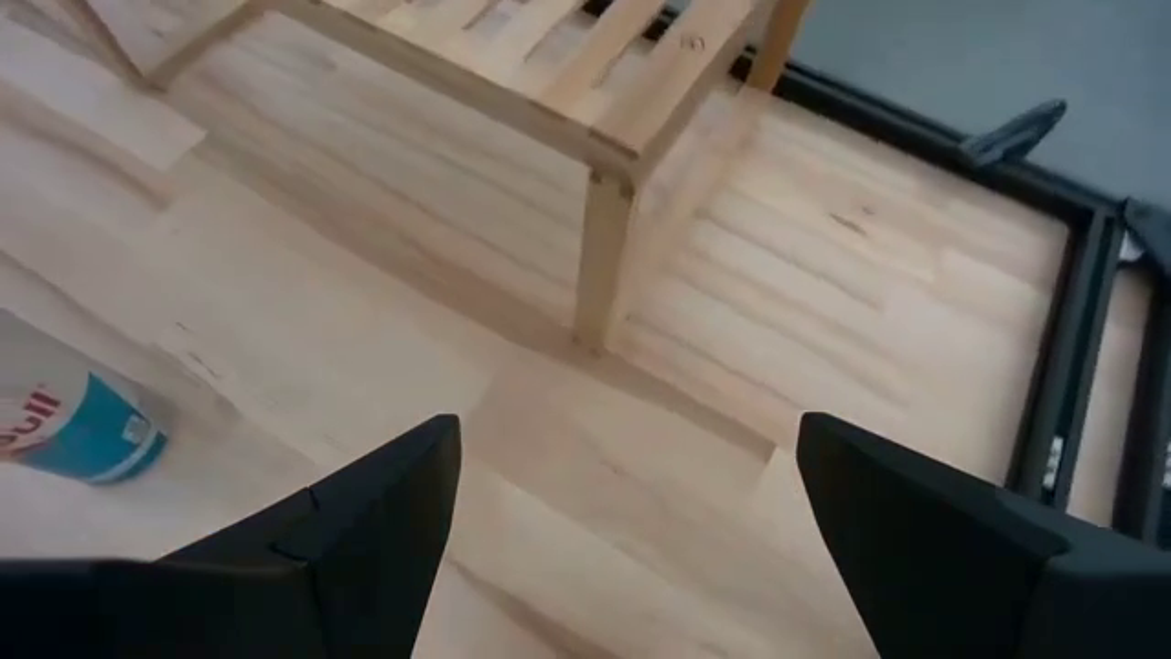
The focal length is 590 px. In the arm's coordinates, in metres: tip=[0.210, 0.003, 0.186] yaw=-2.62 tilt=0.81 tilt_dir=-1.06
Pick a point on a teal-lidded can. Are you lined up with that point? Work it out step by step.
Teal-lidded can: pixel (79, 431)
Where the gripper would land if lowered straight down: (595, 550)
Error right in the image ≈ -0.221 m
Error up in the image ≈ 0.041 m
Image right, in the arm's axes = (cos(yaw), sin(yaw)) = (cos(-2.62), sin(-2.62)) = (-0.867, -0.498)
Image up, in the arm's axes = (-sin(yaw), cos(yaw)) = (0.498, -0.867)
Move = error right * image right + error up * image up = -0.221 * (-0.867, -0.498) + 0.041 * (0.498, -0.867) = (0.212, 0.075) m
Target = tip + move = (0.210, 0.003) + (0.212, 0.075) = (0.422, 0.078) m
Distance to move = sqrt(0.212^2 + 0.075^2) = 0.225 m
Lined up (within 0.02 m)? 0.225 >= 0.02, so no
